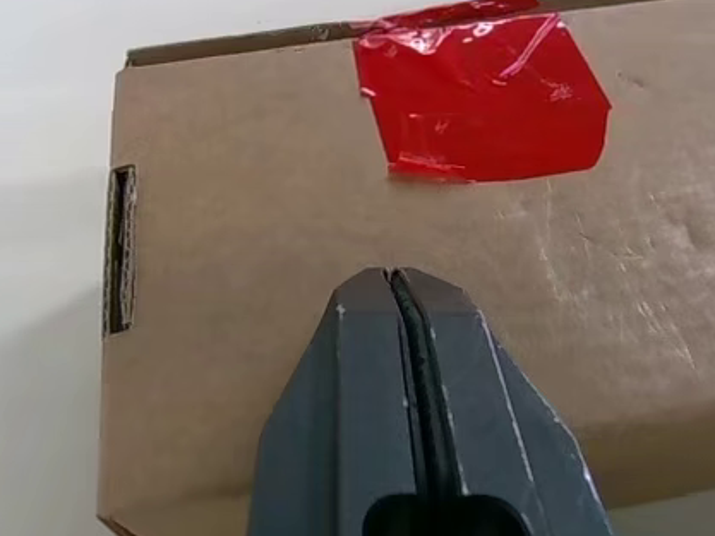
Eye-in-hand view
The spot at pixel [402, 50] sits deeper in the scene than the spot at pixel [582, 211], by 2.3cm.
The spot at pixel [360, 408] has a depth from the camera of 6.3cm.
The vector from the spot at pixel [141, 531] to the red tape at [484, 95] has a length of 9.1cm.
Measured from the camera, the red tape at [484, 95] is 12.3cm away.
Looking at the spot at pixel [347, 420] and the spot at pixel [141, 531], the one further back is the spot at pixel [141, 531].
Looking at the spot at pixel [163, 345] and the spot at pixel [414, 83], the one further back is the spot at pixel [414, 83].
